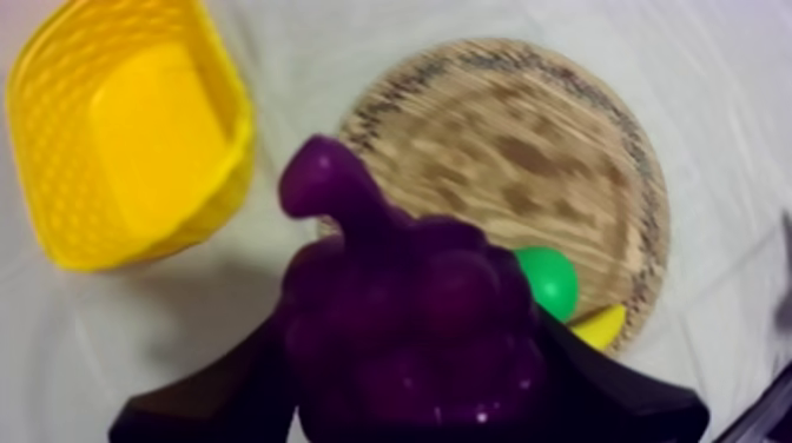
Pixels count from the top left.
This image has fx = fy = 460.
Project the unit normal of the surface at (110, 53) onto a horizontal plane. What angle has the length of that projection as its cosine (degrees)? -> approx. 9°
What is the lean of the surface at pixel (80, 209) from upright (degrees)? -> approx. 12°
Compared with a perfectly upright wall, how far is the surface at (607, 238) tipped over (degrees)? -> approx. 85°
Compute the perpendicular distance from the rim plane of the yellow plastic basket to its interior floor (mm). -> approx. 109 millimeters
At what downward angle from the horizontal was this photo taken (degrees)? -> approx. 82°
